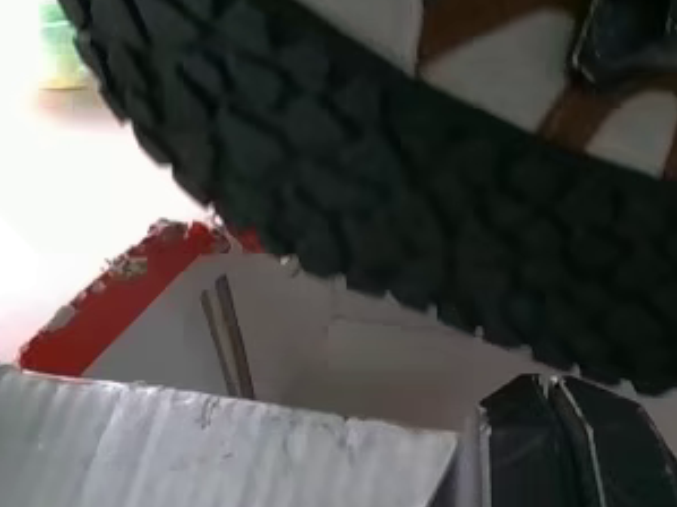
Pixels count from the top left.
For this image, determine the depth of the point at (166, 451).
14.9 centimeters.
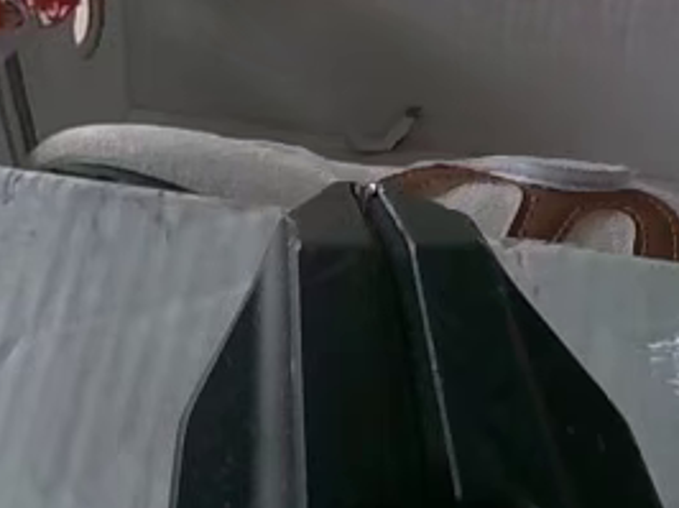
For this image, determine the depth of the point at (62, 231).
13.6 centimeters.
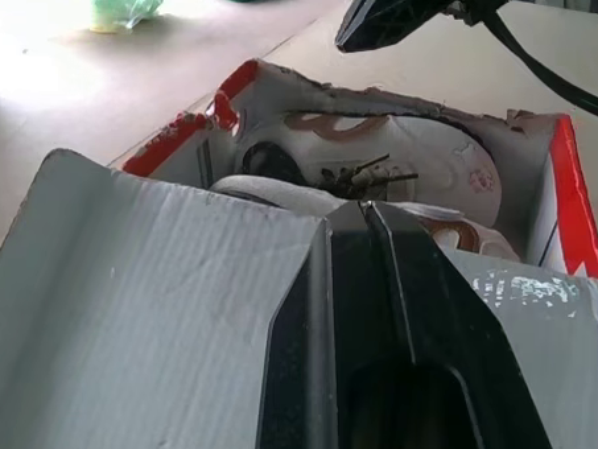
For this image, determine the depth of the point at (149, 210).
16.5 centimeters.
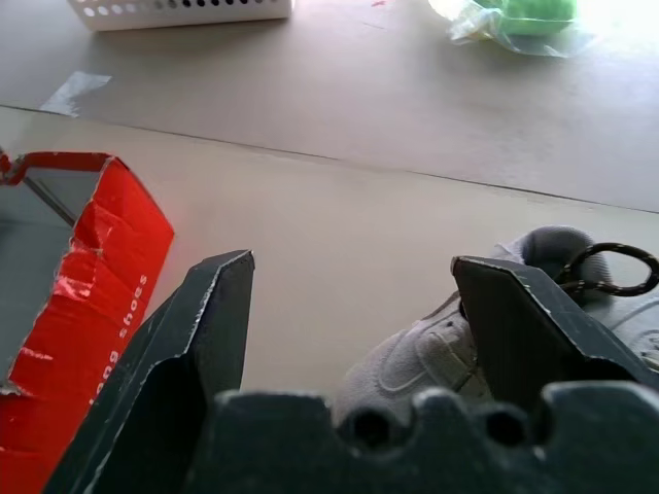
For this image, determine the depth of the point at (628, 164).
28.5 centimeters.
